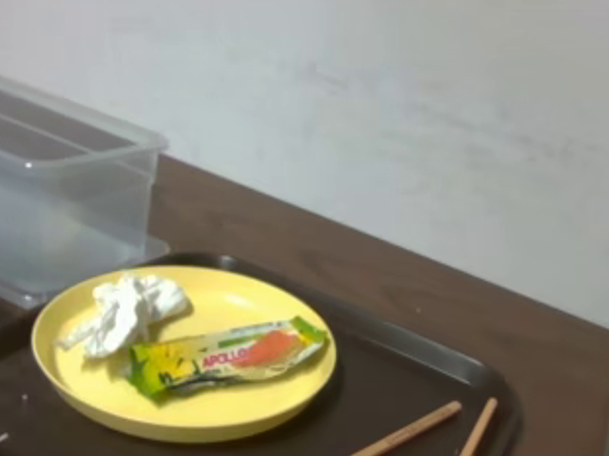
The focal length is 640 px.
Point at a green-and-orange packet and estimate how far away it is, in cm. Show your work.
Pixel: (246, 354)
Edge pixels: (131, 374), (327, 340)
Span in the image = sqrt((327 - 131)^2 + (374 - 340)^2) = 199 px
Actual span: about 12.7 cm
Distance = focal length * actual span / span in the image = 640 * 12.7 / 199 = 40.8 cm
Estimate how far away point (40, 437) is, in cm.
32.9
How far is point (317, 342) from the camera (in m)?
0.433
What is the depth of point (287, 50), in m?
0.643
